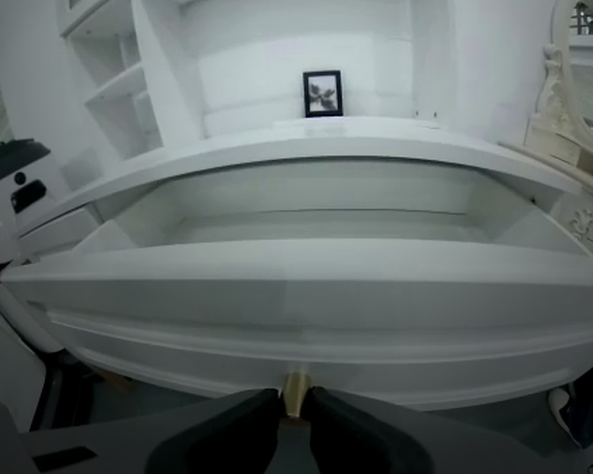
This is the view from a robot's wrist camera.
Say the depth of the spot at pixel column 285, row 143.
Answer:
about 0.178 meters
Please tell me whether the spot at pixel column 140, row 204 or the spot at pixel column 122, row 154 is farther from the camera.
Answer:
the spot at pixel column 122, row 154
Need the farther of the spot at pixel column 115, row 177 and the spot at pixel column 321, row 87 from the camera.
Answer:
the spot at pixel column 321, row 87
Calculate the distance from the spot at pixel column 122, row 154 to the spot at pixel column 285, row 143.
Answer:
about 0.821 meters
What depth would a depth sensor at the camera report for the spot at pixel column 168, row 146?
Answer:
about 0.562 meters
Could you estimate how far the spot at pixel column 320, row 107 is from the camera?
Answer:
about 0.659 meters
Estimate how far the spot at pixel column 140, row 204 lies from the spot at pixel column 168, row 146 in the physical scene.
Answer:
about 0.364 meters
